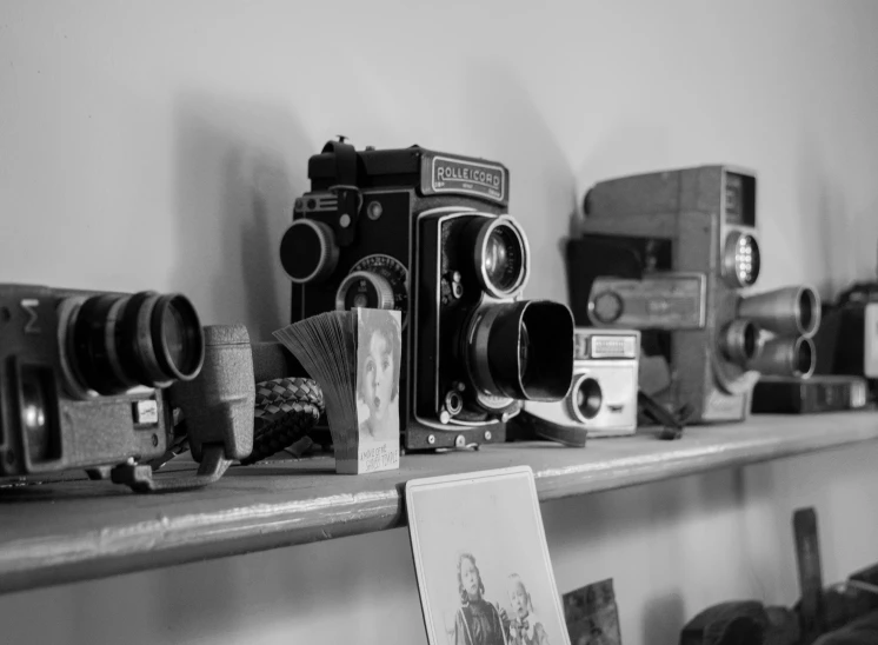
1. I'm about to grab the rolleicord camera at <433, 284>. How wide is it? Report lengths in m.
0.119 m
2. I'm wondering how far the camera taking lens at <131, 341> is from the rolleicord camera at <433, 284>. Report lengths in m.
0.235 m
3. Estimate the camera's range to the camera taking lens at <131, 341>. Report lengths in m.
0.599 m
